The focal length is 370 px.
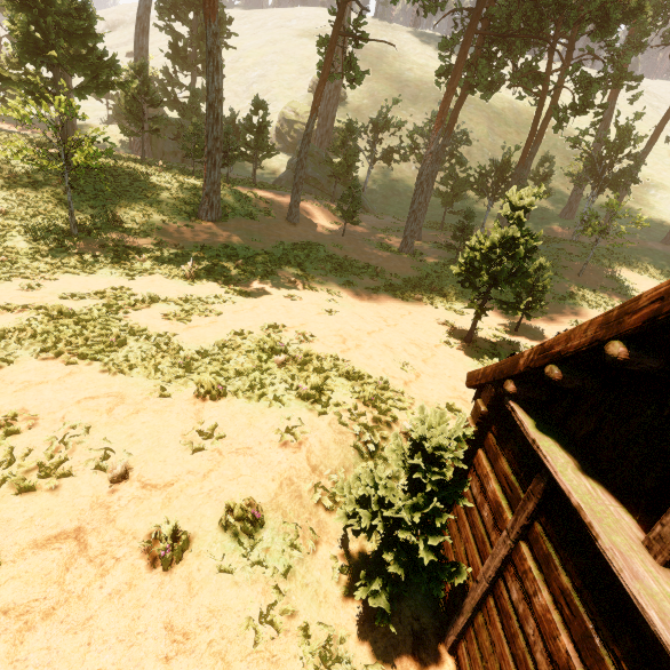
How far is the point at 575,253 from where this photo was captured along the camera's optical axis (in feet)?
97.8

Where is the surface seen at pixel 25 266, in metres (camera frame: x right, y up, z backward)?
(-11.43, 2.50, -13.66)

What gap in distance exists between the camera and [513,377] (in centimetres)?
510

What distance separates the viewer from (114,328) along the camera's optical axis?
9513mm

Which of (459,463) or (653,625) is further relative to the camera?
(459,463)

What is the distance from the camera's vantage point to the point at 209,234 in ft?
63.7

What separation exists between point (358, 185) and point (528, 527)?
75.2 ft

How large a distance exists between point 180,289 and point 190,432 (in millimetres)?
8344

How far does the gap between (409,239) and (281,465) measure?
2150 cm

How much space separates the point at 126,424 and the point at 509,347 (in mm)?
14689

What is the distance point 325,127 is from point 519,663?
126 feet

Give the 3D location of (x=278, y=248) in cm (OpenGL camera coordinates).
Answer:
(-311, 474, -2029)

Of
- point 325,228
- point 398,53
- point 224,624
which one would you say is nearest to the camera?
point 224,624

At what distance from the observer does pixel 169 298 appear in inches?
504

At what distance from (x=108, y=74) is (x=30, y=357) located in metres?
18.6

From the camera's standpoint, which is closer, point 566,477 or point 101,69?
point 566,477

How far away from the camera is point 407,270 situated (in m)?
23.7

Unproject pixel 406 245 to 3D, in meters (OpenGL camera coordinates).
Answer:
(4.99, 6.22, -25.56)

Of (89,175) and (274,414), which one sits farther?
(89,175)

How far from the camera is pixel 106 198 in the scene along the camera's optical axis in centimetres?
1929

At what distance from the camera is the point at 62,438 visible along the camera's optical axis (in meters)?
6.53

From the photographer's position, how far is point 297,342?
11146 mm

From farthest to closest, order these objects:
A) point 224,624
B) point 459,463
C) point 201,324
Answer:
point 201,324, point 224,624, point 459,463
